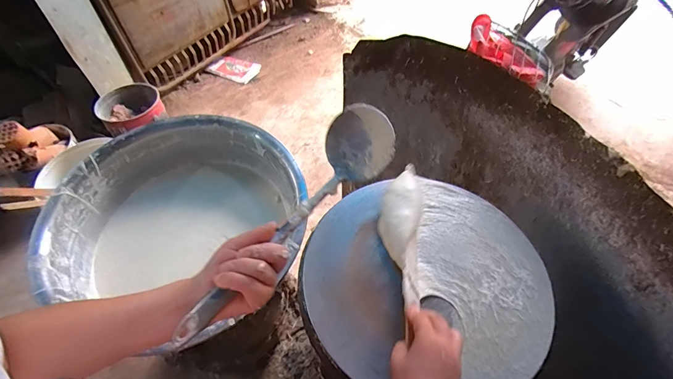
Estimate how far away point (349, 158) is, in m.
0.374
